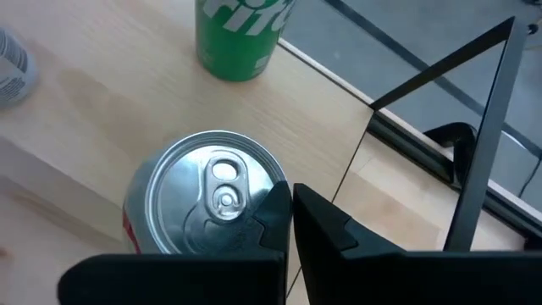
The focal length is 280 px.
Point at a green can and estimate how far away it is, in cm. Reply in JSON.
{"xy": [240, 24], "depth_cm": 16.5}
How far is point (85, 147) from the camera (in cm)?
20.2
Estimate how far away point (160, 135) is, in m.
0.217
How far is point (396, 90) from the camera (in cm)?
24.2
